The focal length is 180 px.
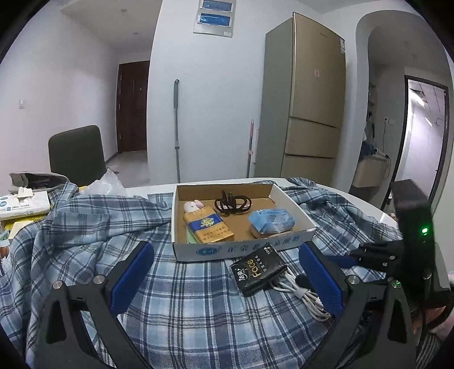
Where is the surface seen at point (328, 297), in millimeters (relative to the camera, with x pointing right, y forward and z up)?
(50, 63, -52)

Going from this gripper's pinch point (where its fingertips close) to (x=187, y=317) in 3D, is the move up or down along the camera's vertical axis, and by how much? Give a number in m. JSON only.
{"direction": "down", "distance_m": 0.110}

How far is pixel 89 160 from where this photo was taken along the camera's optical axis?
75.6 centimetres

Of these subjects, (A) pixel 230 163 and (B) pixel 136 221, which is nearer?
(B) pixel 136 221

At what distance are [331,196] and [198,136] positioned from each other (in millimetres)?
1190

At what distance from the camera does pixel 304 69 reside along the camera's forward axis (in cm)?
83.6

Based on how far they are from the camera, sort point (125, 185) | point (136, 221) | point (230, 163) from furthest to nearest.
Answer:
point (125, 185), point (230, 163), point (136, 221)

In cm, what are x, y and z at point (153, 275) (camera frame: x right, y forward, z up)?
(-10.1, 20.7, -11.8)

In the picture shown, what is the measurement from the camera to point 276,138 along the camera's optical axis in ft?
3.910

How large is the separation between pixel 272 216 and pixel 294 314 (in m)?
0.164

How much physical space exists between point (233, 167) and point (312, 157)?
2.305 feet

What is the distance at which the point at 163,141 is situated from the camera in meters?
1.304

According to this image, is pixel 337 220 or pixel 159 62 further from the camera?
pixel 159 62

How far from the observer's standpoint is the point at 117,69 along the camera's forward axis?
8.627ft

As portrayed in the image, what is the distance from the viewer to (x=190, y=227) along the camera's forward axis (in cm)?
27.8

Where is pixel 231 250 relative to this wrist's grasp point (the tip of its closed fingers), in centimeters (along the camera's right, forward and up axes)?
(0.7, 11.2, -5.1)

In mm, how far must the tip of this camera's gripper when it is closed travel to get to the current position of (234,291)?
116

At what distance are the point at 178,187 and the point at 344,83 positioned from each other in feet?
4.661

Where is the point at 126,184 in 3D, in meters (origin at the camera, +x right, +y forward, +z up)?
(-1.421, 2.165, 0.098)

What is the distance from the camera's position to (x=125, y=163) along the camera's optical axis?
2.935 metres

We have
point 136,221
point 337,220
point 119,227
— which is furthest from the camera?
point 337,220

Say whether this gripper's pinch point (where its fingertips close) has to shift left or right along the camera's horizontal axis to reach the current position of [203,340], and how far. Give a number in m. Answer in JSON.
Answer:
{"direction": "left", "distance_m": 0.025}

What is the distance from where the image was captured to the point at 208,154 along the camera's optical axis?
1.450 metres

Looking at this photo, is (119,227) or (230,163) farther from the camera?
(230,163)

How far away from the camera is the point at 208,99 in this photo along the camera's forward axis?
1.254 metres

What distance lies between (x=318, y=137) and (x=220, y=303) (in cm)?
123.7

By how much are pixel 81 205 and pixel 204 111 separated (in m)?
1.259
